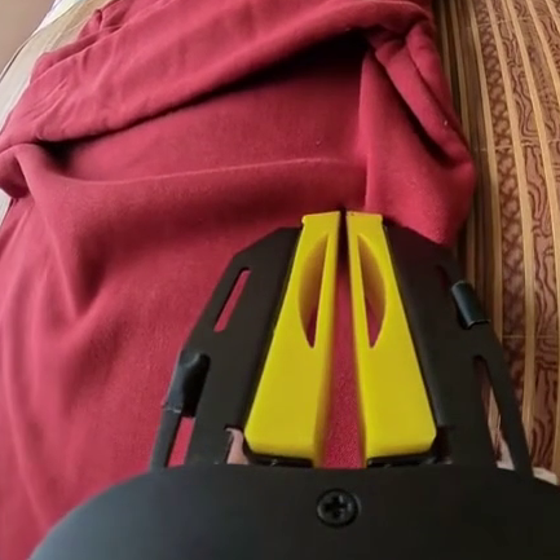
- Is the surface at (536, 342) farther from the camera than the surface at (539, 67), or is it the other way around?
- The surface at (539, 67).
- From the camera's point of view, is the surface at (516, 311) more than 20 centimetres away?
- Nope.
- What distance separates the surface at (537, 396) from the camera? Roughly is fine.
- 11 centimetres.
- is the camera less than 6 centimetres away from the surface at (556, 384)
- Nope.
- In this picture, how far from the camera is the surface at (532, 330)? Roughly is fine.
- 12 centimetres.
